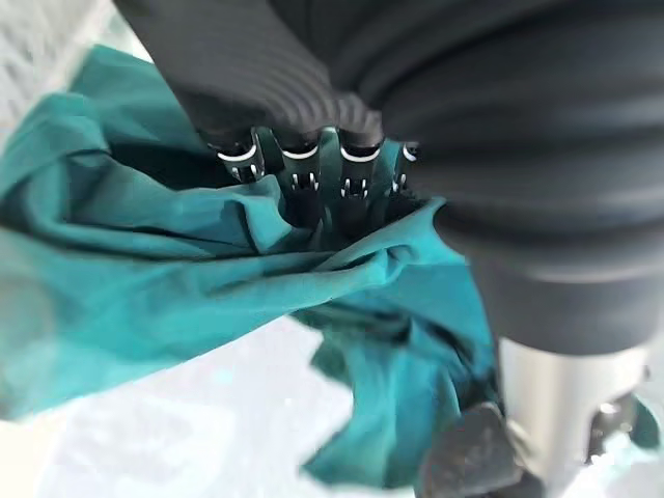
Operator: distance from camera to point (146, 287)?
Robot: It's roughly 12.3 centimetres from the lens.
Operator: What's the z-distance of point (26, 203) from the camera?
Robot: Roughly 12.3 centimetres from the viewpoint.
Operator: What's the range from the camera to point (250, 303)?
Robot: The depth is 11.9 centimetres.
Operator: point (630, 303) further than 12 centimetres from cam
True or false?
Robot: False
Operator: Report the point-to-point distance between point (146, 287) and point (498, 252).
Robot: Straight line: 12.0 centimetres.
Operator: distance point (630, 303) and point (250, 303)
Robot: Around 10.6 centimetres.
